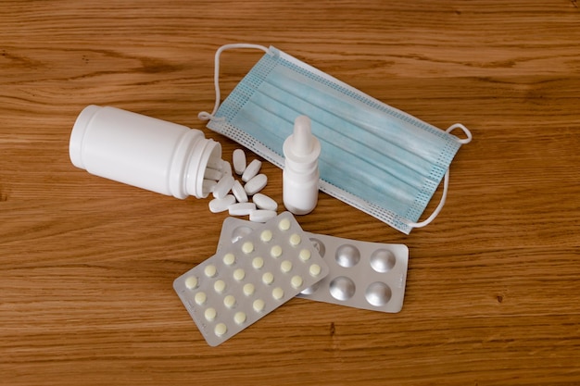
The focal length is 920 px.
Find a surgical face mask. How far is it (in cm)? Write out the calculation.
Location: (346, 135)
Edges: (216, 74), (446, 189)
Size in pixels = √((446 − 216)² + (189 − 74)²) = 257 px
True size ≈ 19.7 cm
Depth = focal length × true size ÷ size in pixels = 920 × 19.7 ÷ 257 = 70.5 cm
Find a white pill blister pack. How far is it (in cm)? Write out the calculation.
Location: (347, 269)
Edges: (221, 230), (403, 286)
Size in pixels = √((403 − 221)² + (286 − 230)²) = 190 px
True size ≈ 13.3 cm
Depth = focal length × true size ÷ size in pixels = 920 × 13.3 ÷ 190 = 64.4 cm
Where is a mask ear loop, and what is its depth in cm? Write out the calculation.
Location: (444, 180)
Edges: (422, 227), (465, 127)
Size in pixels = √((465 − 422)² + (227 − 127)²) = 109 px
True size ≈ 8.1 cm
Depth = focal length × true size ÷ size in pixels = 920 × 8.1 ÷ 109 = 68.4 cm
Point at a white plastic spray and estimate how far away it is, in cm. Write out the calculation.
Location: (301, 168)
Edges: (299, 214), (302, 116)
Size in pixels = √((302 − 299)² + (214 − 116)²) = 98 px
True size ≈ 6.8 cm
Depth = focal length × true size ÷ size in pixels = 920 × 6.8 ÷ 98 = 63.8 cm
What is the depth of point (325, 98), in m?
0.724
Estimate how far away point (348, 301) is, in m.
0.639
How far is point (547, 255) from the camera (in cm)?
66.0
